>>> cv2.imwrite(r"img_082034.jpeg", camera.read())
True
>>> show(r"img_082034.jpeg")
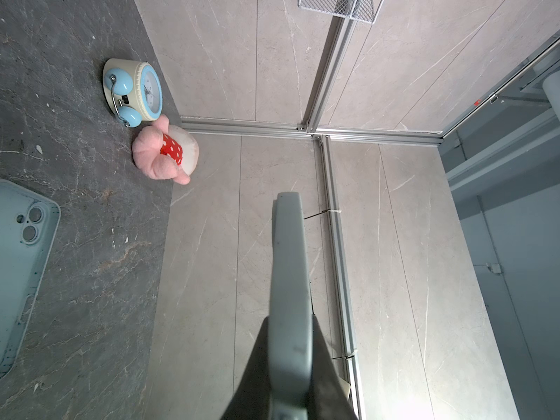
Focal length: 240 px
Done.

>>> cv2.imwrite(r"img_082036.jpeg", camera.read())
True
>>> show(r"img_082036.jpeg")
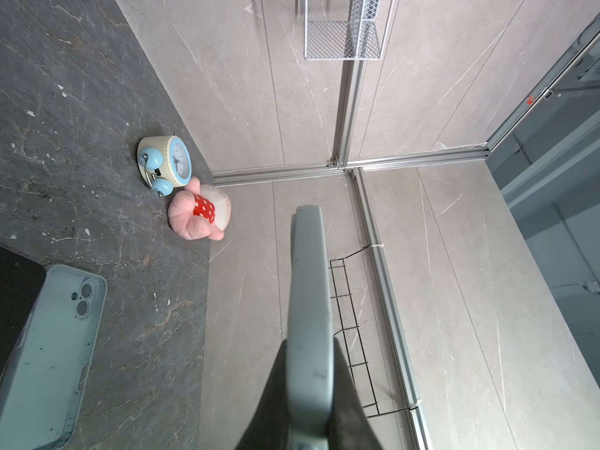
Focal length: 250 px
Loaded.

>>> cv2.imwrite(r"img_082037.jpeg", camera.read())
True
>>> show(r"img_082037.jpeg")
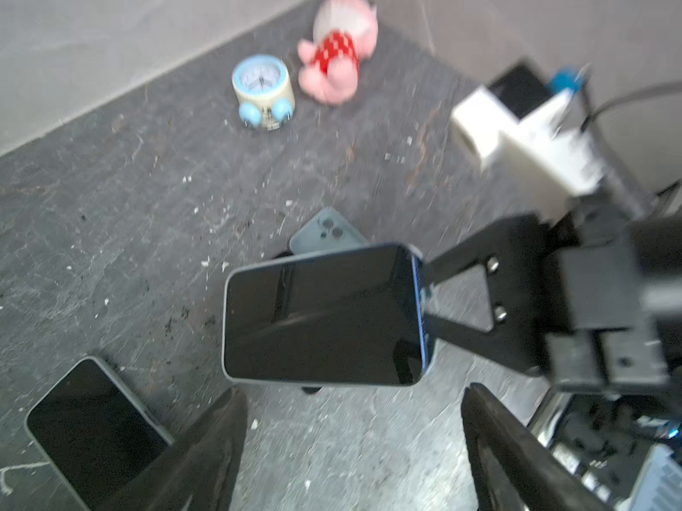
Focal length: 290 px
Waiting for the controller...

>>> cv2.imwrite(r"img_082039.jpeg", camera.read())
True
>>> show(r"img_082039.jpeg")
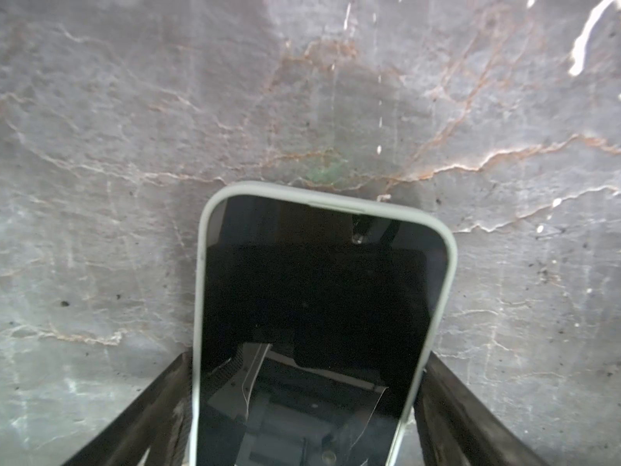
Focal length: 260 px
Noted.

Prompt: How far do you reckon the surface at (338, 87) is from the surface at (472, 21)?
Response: approximately 42 millimetres

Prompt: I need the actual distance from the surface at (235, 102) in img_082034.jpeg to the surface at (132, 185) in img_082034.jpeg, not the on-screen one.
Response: approximately 391 millimetres

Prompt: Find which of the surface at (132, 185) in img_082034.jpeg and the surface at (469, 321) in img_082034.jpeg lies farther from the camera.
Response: the surface at (469, 321) in img_082034.jpeg

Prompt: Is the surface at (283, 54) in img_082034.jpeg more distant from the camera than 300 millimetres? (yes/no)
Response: yes

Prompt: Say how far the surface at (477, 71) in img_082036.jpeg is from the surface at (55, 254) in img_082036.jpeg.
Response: approximately 846 millimetres

